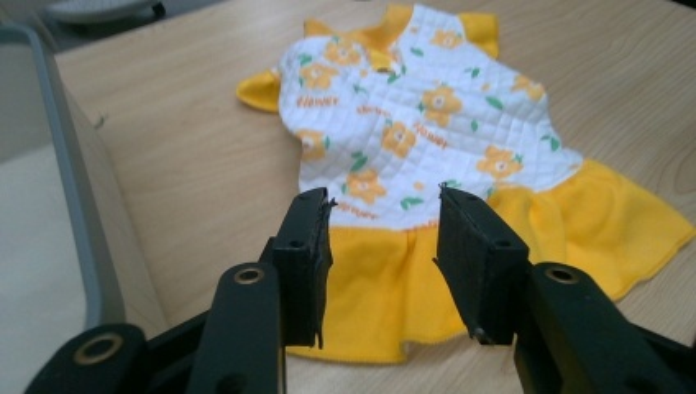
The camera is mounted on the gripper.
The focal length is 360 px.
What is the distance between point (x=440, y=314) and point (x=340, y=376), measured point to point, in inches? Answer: Somewhere around 2.3 inches.
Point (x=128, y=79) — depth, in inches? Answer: Point (x=128, y=79) sits about 13.4 inches away.
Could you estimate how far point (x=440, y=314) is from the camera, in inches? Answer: The depth is 7.0 inches.
